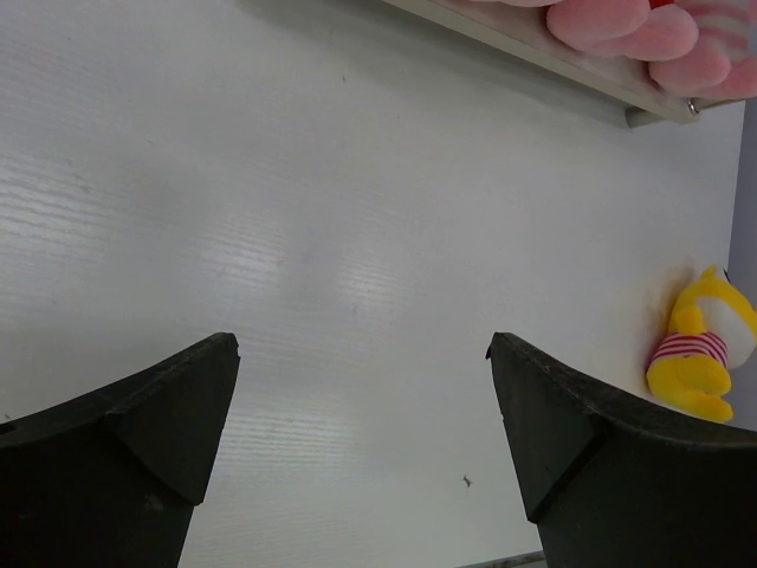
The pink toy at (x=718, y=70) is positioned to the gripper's right.
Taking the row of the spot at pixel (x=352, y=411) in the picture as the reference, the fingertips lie above it.
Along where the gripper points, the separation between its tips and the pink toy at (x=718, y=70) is 28.0 centimeters.
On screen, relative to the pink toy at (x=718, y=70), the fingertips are lower.
